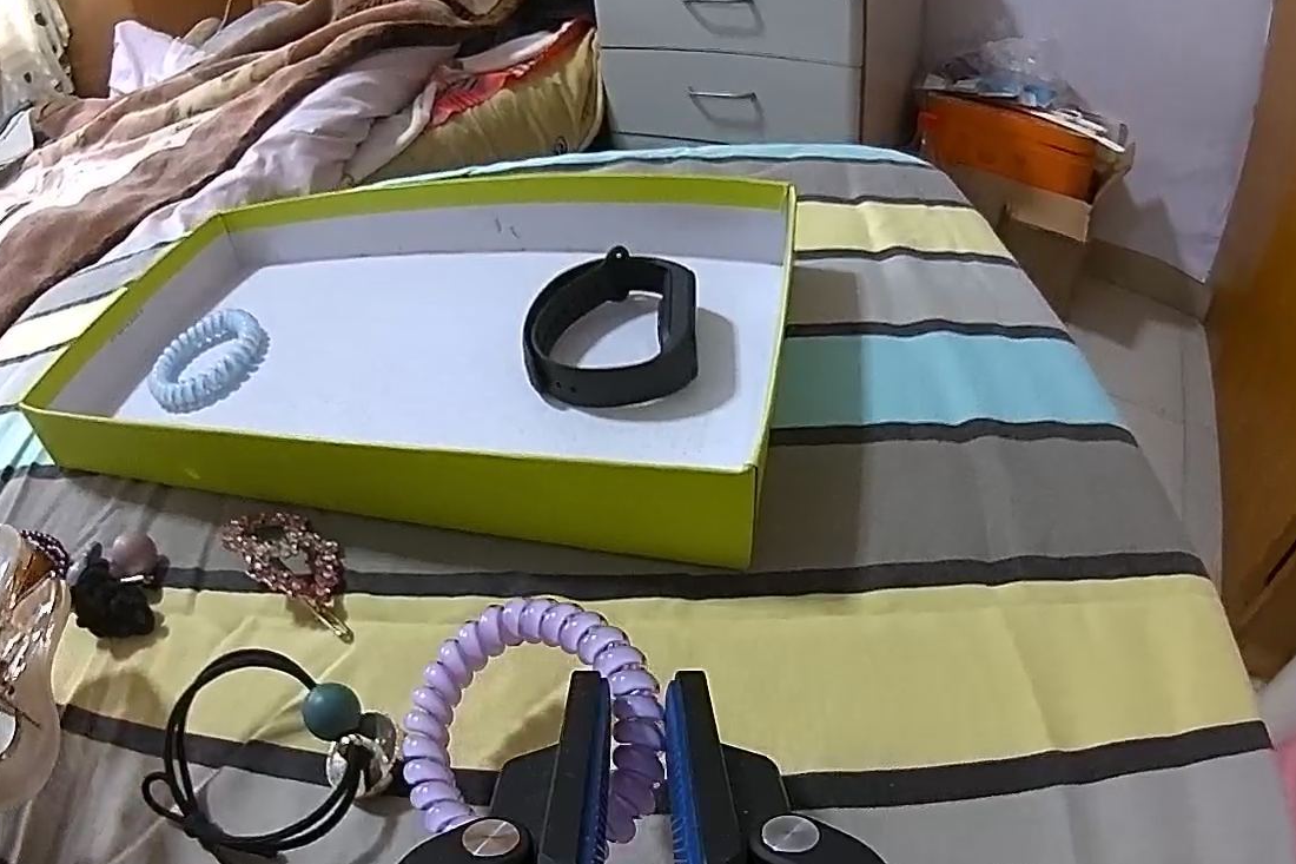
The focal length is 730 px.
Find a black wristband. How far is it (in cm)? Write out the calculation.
Pixel: (625, 272)
Edge pixels: (523, 329), (695, 324)
Size in the image = sqrt((695 - 523)**2 + (329 - 324)**2) = 172 px
Actual size ~ 5.3 cm
Depth = focal length * actual size / size in the image = 730 * 5.3 / 172 = 22.5 cm
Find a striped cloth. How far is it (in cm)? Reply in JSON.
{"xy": [972, 639], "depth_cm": 15.1}
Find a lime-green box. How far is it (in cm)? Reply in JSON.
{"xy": [389, 400], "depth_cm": 22.4}
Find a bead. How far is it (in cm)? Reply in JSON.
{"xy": [330, 708], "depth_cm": 14.1}
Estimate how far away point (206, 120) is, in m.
0.818
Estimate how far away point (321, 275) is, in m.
0.293
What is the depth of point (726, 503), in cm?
15.4
